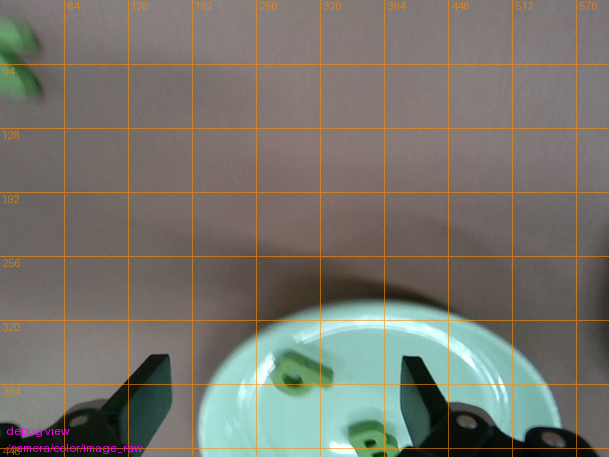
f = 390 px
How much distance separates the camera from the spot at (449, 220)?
0.194 metres.
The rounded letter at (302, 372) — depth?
0.219 metres.
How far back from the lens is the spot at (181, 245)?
0.212 metres.
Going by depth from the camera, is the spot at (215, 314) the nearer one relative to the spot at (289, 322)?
Nope.
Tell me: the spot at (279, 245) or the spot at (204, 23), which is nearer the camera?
The spot at (204, 23).
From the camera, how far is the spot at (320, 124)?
0.183 metres.
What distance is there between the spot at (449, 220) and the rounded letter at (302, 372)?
0.116 metres.
